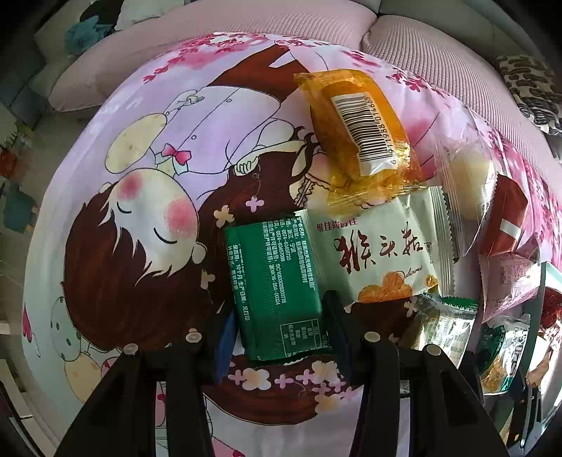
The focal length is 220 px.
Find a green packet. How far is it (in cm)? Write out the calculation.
Position in the image: (270, 256)
Endpoints: (234, 297), (317, 282)
Apparent size = sqrt((317 - 234)^2 + (297 - 282)^2) = 84 px
True size: about 3.9 cm
Depth = focal length * true size / apparent size = 220 * 3.9 / 84 = 10.2 cm
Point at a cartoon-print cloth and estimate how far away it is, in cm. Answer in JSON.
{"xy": [206, 141], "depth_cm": 13.5}
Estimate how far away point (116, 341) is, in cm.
10.8
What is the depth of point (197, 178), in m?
0.131
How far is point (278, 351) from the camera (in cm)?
9.1
